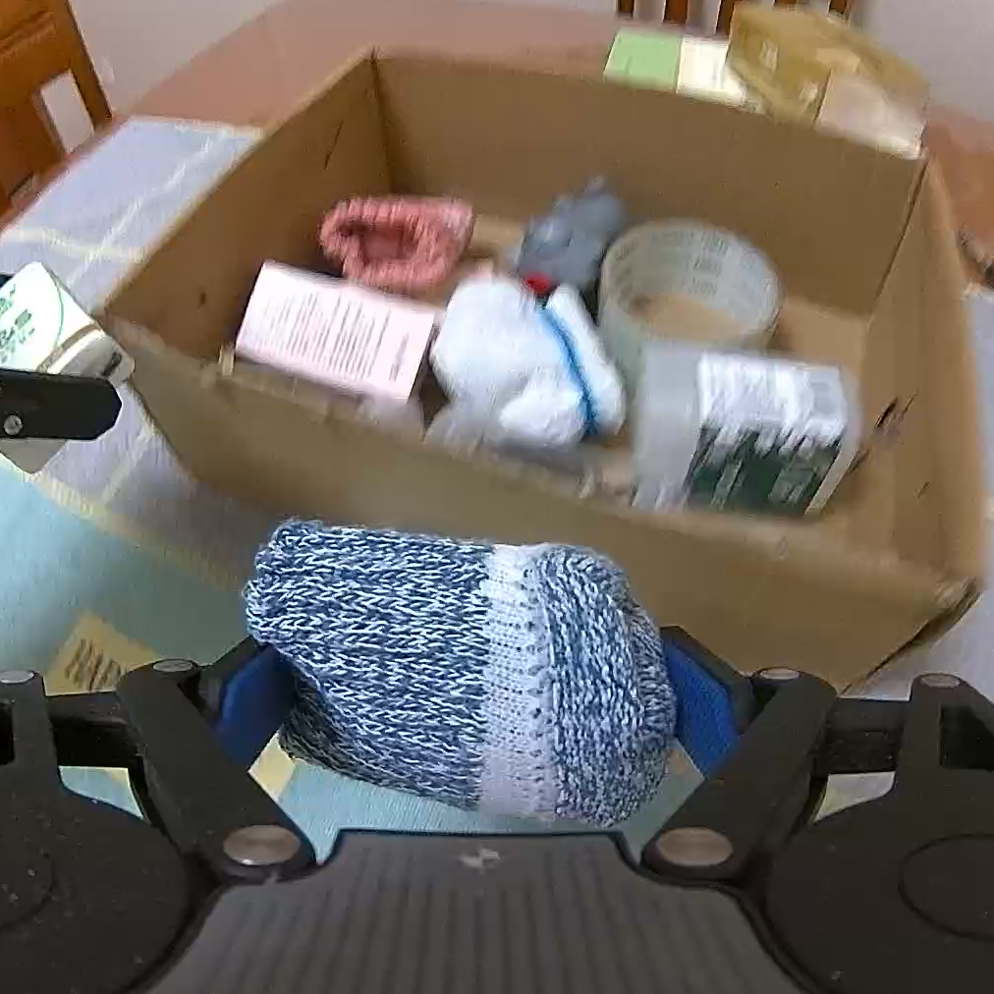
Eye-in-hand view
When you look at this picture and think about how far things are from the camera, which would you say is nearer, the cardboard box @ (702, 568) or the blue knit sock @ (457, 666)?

The blue knit sock.

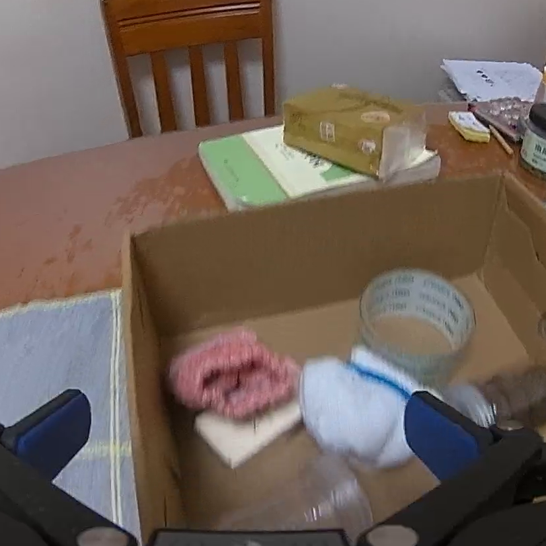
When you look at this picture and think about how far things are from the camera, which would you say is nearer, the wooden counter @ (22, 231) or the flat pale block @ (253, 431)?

The flat pale block.

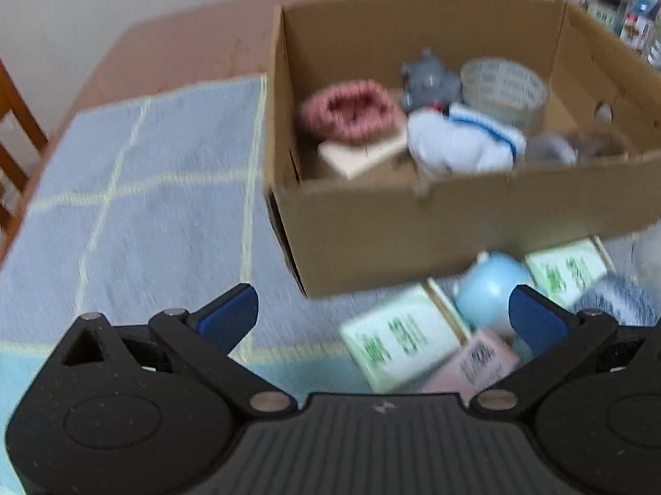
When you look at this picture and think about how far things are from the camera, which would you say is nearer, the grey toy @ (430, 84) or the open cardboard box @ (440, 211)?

The open cardboard box.

